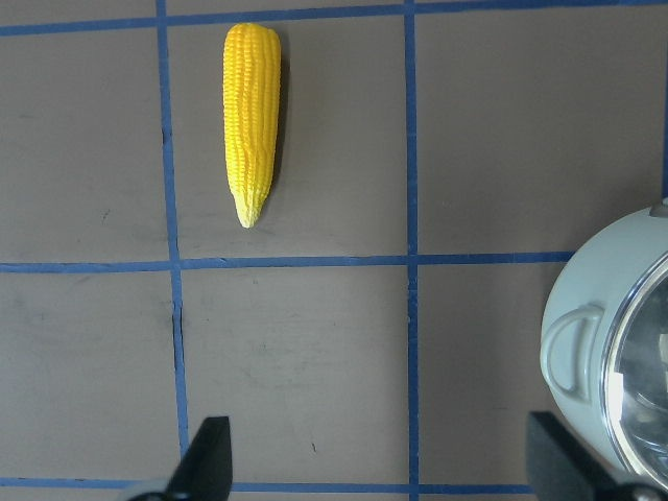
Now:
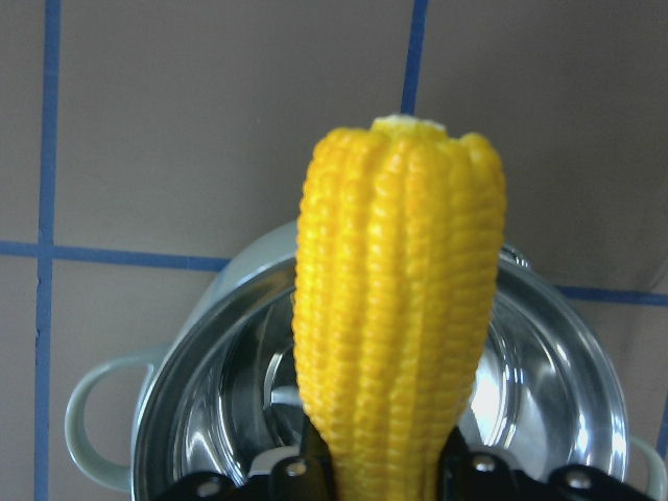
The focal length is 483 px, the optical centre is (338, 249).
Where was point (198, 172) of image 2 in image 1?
[517, 191]
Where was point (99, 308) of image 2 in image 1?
[452, 297]
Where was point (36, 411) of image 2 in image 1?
[410, 377]
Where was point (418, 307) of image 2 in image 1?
moved
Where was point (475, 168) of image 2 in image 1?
moved
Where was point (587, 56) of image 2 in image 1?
out of view
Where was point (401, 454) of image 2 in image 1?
moved
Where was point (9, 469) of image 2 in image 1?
[393, 421]
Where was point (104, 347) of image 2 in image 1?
[457, 325]
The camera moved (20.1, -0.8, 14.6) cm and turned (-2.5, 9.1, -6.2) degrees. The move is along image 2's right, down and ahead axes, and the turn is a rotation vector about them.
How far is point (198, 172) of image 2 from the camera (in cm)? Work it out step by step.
Match in image 1: (517, 191)
Lens distortion: small
With the camera's turn undone = (517, 191) rotated by (2.5, -9.1, 6.2) degrees = (441, 188)
Shift in x = 441 − 198 = 243 px
Pixels from centre = 441 − 338 = 103 px
Depth = (focal length × move right − pixels from centre × move ahead) / shift = (483 × 20.1 − 103 × 14.6) / 243 = (9708.3 − 1503.8) / 243 = 8204.5 / 243 = 33.8 cm
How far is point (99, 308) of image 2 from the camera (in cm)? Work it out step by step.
Match in image 1: (452, 297)
Lens distortion: small
With the camera's turn undone = (452, 297) rotated by (2.5, -9.1, 6.2) degrees = (369, 283)
Shift in x = 369 − 99 = 270 px
Pixels from centre = 369 − 338 = 31 px
Depth = (focal length × move right − pixels from centre × move ahead) / shift = (483 × 20.1 − 31 × 14.6) / 270 = (9708.3 − 452.6) / 270 = 9255.7 / 270 = 34.3 cm
